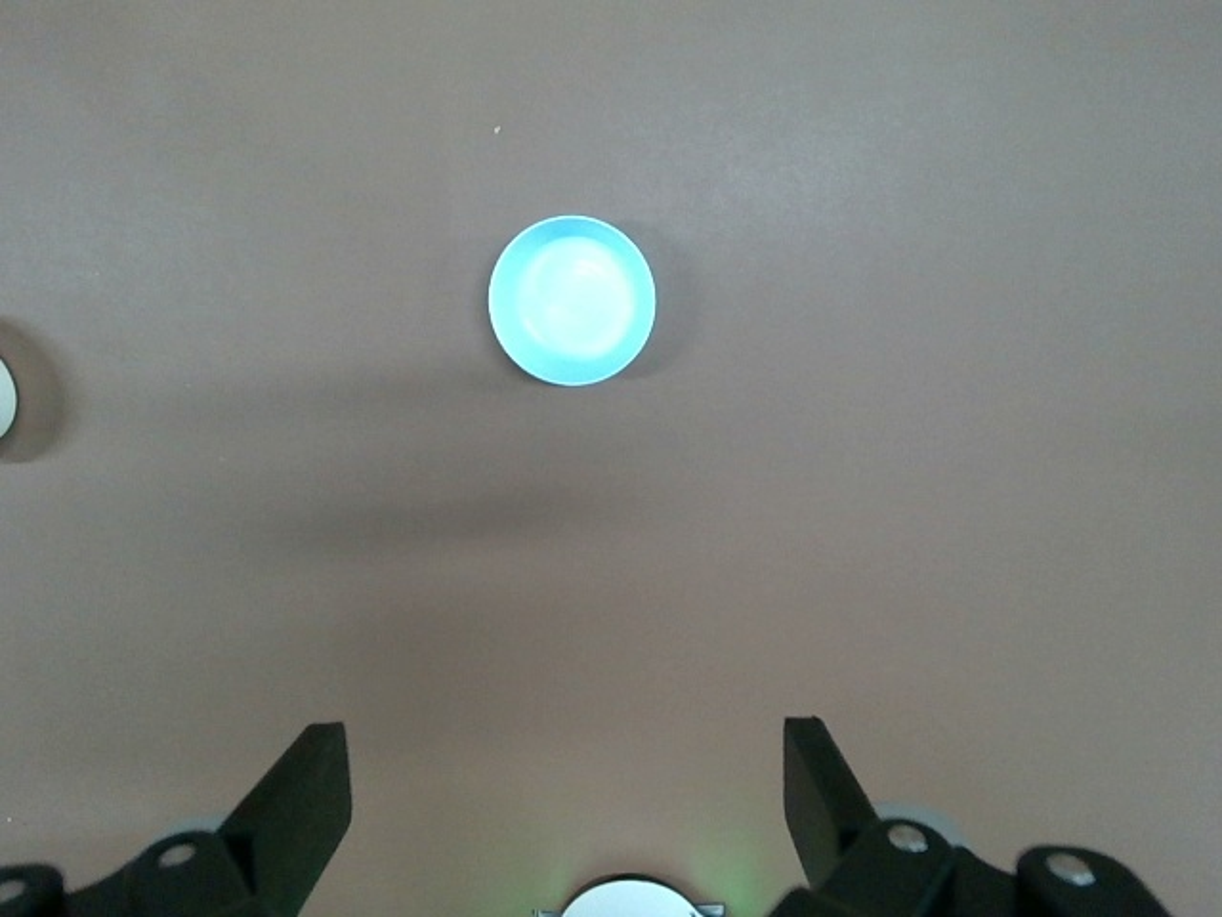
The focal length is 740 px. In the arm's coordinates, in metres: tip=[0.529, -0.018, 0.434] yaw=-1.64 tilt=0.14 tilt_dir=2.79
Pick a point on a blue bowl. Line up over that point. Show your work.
Blue bowl: pixel (569, 291)
Going straight down, the gripper lands at: (617, 400)
Gap right in the picture ~ -0.036 m
Gap up in the picture ~ 0.085 m
Picture right, in the arm's axes = (cos(yaw), sin(yaw)) = (cos(-1.64), sin(-1.64)) = (-0.069, -0.998)
Picture up, in the arm's axes = (-sin(yaw), cos(yaw)) = (0.998, -0.069)
Move = gap right * picture right + gap up * picture up = -0.036 * (-0.069, -0.998) + 0.085 * (0.998, -0.069) = (0.087, 0.030) m
New position = tip + move = (0.529, -0.018) + (0.087, 0.030) = (0.616, 0.012) m
Length of the move = sqrt(0.087**2 + 0.030**2) = 0.092 m
Lined up before moving (within 0.02 m)? 0.092 >= 0.02, so no
